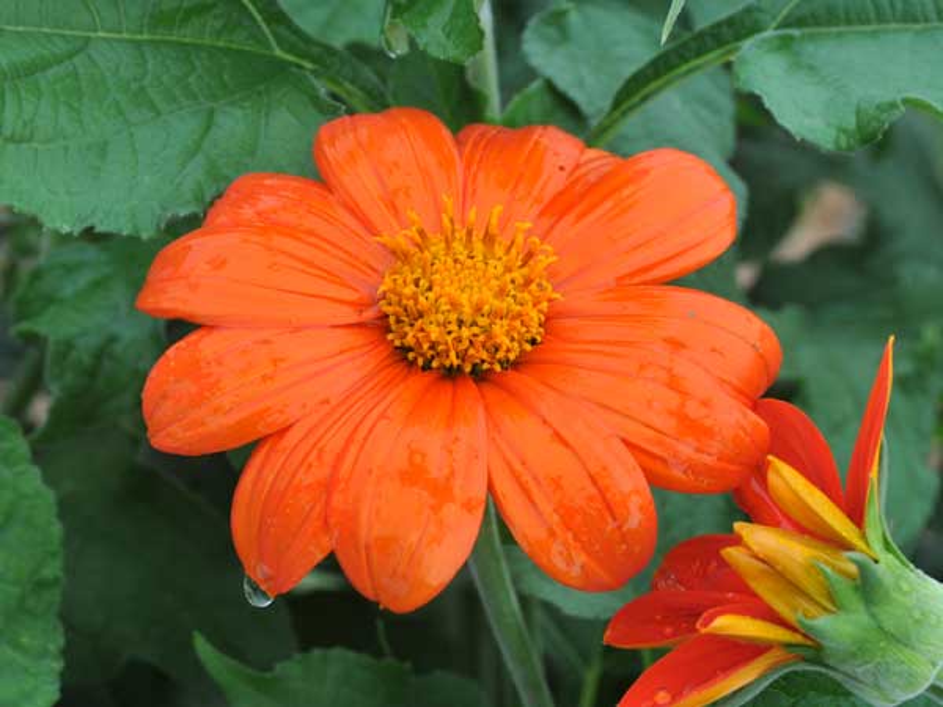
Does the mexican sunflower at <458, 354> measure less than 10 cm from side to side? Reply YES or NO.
YES
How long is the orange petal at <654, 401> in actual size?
Roughly 2.8 cm.
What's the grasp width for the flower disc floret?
Looks like 2.0 cm.
